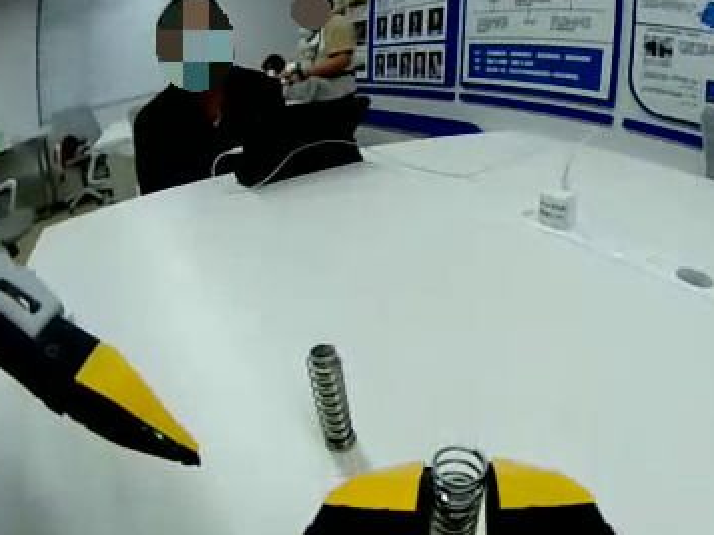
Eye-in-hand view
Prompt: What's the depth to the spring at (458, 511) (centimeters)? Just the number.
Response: 10.6

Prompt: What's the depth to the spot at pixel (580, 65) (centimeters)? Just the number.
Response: 190.1

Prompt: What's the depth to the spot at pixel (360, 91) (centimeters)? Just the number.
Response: 390.7

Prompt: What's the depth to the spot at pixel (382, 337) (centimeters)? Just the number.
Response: 27.8

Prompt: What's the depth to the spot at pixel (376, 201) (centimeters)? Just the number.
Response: 54.2

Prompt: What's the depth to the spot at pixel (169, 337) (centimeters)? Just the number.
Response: 29.2

